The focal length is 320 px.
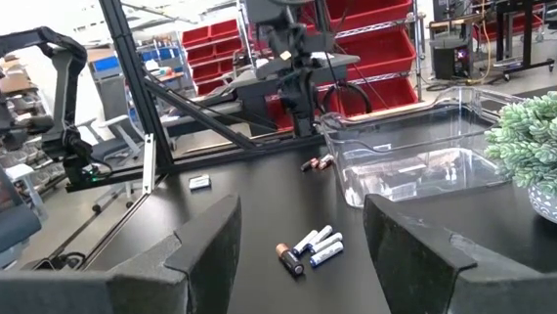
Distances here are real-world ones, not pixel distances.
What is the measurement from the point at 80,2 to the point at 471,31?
4505mm

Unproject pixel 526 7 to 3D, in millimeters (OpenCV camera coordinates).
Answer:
(2504, -1513, 3229)

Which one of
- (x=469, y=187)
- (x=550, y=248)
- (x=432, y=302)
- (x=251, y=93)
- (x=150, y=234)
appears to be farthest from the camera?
(x=251, y=93)

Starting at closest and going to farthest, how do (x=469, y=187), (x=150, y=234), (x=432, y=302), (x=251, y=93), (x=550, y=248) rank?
(x=432, y=302) → (x=550, y=248) → (x=469, y=187) → (x=150, y=234) → (x=251, y=93)

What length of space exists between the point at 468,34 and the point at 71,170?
4.02m

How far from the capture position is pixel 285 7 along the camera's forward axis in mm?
530

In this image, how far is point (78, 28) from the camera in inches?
144.81

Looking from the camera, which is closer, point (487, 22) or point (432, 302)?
point (432, 302)

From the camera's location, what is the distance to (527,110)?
319mm

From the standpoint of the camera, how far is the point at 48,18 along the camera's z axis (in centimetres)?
346.9

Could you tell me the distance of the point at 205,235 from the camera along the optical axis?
0.07 meters

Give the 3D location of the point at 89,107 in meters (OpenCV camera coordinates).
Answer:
(-1.384, -0.364, 2.270)

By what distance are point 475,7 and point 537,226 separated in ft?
13.58

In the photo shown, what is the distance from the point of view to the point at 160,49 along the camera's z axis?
3.78m

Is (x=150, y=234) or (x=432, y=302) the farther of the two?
(x=150, y=234)

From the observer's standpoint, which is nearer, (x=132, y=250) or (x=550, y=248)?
(x=550, y=248)

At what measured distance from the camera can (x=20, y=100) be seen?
2.89 metres

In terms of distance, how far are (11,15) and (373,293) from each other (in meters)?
4.42

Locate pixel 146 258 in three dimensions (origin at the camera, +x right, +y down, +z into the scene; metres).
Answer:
(-0.026, 0.020, 0.062)

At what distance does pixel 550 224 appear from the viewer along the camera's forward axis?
335 mm

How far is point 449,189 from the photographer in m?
0.43

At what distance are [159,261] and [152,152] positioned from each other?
0.71 meters

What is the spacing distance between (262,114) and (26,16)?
3.82m
